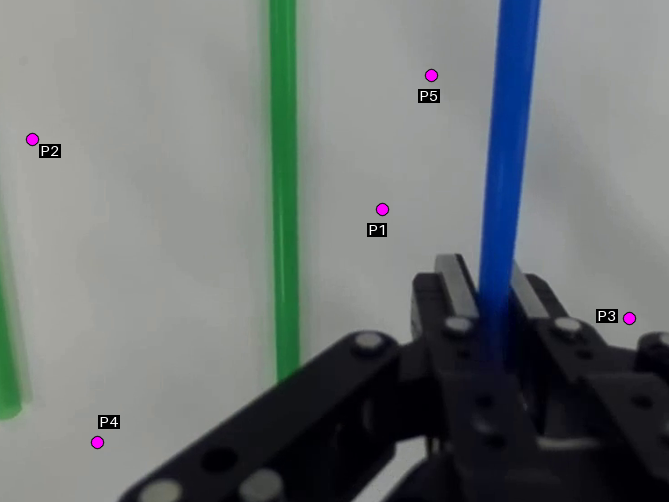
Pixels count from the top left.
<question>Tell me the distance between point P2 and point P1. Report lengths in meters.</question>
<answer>About 0.111m.</answer>
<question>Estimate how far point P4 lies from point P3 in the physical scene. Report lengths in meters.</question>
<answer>About 0.201m.</answer>
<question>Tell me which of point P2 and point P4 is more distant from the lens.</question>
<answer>Point P4.</answer>
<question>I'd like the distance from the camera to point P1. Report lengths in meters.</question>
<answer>About 0.208m.</answer>
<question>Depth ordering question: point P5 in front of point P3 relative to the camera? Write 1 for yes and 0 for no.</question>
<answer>1</answer>
